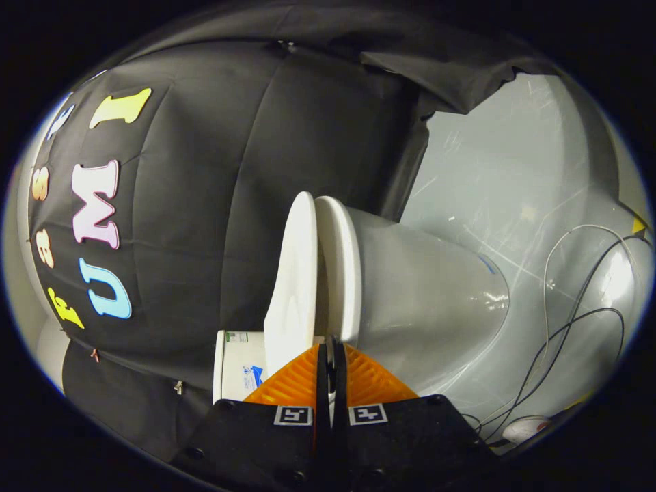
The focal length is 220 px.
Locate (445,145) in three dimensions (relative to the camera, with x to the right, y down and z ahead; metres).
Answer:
(0.373, -0.374, 0.581)

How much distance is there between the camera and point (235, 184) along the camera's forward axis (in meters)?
0.610

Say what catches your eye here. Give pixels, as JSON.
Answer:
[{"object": "bowl", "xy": [428, 301]}, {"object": "seat", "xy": [344, 273]}]

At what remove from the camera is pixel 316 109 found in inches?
22.52

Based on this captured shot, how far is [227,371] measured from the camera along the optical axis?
1.159ft

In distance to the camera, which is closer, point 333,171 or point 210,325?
point 333,171

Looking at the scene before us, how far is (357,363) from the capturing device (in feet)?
0.340

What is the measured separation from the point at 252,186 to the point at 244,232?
0.169 m

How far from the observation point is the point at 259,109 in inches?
20.83

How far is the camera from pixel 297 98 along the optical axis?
540mm

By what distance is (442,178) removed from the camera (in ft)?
1.931

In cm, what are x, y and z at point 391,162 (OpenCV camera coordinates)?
(22.0, -33.5, 70.7)

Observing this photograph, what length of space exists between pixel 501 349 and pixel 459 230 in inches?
13.82

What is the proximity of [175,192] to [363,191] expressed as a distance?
613 mm

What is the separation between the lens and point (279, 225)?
0.697m

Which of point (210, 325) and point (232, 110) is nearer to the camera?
point (232, 110)

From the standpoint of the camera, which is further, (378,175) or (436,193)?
(378,175)

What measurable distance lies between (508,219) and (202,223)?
0.827m
